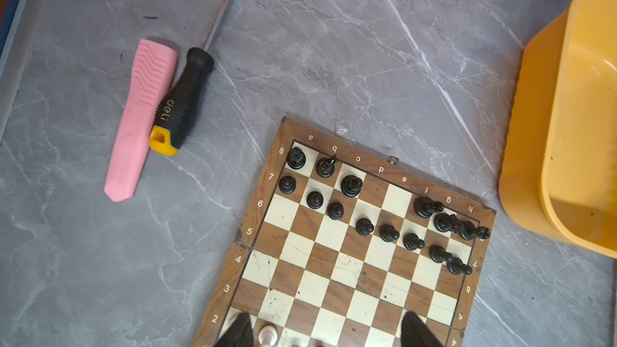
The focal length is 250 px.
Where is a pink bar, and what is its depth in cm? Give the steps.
Pixel: (155, 59)
Edge pixels: (120, 201), (159, 44)
Size in the image = √((159 − 120)² + (201 − 44)²) = 162 px
Real size ≈ 14.1 cm
Depth = focal length × real size ÷ size in the image = 250 × 14.1 ÷ 162 = 21.8 cm
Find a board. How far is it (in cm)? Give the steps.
Pixel: (333, 285)
Edge pixels: (230, 247), (462, 339)
Size in the image = √((462 − 230)² + (339 − 247)²) = 250 px
Real size ≈ 23.9 cm
Depth = focal length × real size ÷ size in the image = 250 × 23.9 ÷ 250 = 23.9 cm
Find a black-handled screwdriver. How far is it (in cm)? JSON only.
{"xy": [177, 115], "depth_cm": 22.0}
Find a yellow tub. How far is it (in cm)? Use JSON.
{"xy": [595, 187], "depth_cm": 29.7}
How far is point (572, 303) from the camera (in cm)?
28.2
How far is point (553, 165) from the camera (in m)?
0.29
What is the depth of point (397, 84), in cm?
27.9
